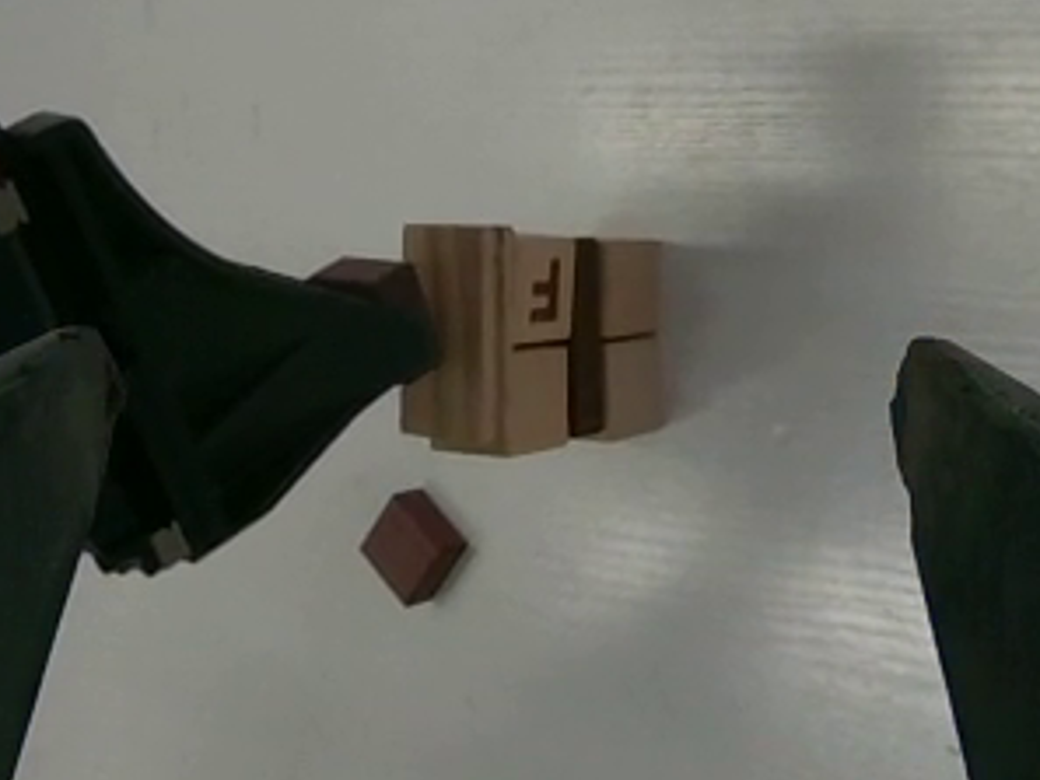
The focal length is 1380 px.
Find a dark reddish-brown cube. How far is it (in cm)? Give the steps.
Pixel: (414, 543)
Endpoints: (386, 513), (444, 583)
Size in the image = sqrt((444 - 386)^2 + (583 - 513)^2) = 91 px
True size: about 3.2 cm
Depth = focal length * true size / size in the image = 1380 * 3.2 / 91 = 48.5 cm
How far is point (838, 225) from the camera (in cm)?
40.4
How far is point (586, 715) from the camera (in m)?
0.455
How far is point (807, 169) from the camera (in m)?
0.411
